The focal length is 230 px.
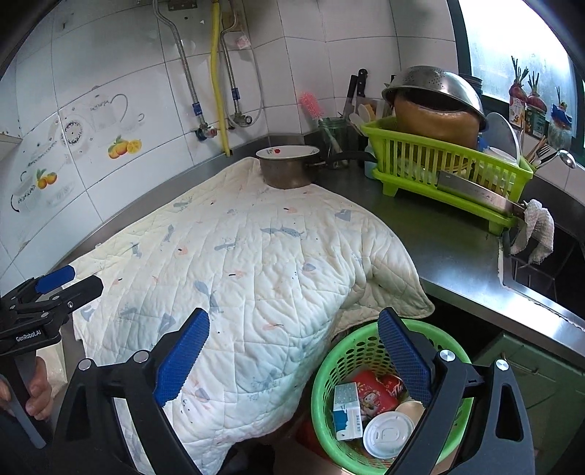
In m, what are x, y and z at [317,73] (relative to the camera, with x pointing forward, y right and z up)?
(0.620, 0.092, 0.621)

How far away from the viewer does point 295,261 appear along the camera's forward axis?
0.395 m

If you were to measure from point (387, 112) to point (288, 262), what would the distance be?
65.4cm

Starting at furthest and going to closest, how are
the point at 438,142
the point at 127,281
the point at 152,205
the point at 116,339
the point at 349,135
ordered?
the point at 349,135
the point at 152,205
the point at 127,281
the point at 438,142
the point at 116,339

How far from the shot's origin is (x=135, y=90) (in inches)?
14.86

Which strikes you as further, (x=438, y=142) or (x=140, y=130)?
(x=140, y=130)

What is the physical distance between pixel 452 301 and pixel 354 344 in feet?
0.614

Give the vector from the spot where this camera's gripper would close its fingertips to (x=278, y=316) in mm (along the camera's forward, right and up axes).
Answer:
(185, -20, -62)

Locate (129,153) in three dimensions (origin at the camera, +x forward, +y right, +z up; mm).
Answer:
(448, -437, 256)

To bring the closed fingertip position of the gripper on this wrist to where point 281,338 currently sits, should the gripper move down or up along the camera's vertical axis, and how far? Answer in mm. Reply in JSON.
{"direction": "down", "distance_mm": 86}

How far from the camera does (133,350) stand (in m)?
0.285

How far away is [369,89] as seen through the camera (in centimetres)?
61.9

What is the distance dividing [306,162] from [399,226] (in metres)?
0.296

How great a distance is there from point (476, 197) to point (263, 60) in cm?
74.5

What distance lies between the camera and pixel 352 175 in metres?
0.658

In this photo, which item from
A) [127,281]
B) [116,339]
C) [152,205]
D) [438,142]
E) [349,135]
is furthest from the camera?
[349,135]

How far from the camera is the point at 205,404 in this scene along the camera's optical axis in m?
0.222

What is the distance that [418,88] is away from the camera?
1.001 ft

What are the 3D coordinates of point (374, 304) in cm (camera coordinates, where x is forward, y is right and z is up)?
(46.6, 18.5, -12.4)

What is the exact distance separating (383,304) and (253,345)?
30.4 cm

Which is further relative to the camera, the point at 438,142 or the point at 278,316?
the point at 438,142

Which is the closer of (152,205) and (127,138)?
(127,138)

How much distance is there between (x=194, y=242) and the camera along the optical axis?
19.55 inches

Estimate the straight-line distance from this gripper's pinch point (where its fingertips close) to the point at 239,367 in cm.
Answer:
19.2

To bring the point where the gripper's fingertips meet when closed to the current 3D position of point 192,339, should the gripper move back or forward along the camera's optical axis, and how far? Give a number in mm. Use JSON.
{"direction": "back", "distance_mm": 31}

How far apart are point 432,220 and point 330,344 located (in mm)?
368

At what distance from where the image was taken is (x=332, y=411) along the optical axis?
0.278 m
